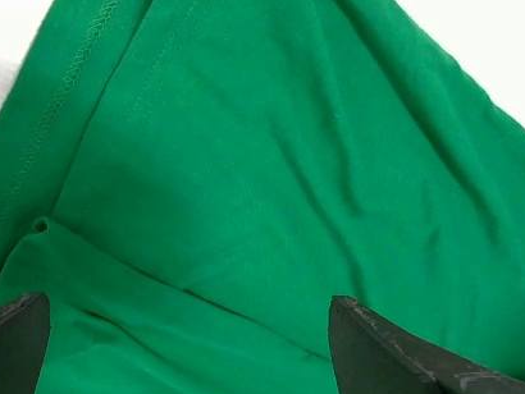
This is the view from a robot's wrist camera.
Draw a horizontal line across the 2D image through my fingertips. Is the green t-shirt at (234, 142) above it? yes
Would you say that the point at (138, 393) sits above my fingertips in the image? no
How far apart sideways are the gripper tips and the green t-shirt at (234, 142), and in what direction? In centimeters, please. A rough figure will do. right by 2
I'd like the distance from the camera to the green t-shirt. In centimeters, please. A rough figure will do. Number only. 23
